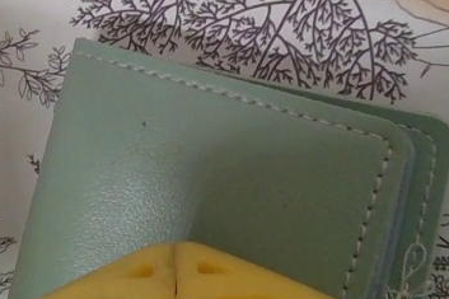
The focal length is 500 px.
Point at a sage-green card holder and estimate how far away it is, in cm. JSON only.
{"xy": [316, 187], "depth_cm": 8.9}
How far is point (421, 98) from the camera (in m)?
0.098
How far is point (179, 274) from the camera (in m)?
0.077
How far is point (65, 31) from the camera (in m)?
0.127
